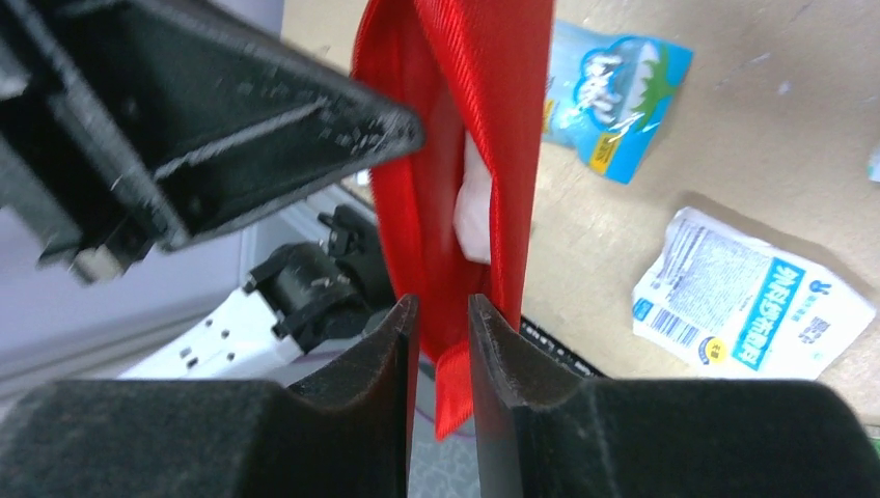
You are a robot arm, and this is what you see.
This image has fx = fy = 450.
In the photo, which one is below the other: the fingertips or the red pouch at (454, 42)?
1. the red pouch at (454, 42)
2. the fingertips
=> 2. the fingertips
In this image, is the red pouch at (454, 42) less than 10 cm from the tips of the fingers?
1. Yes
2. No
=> 1. Yes
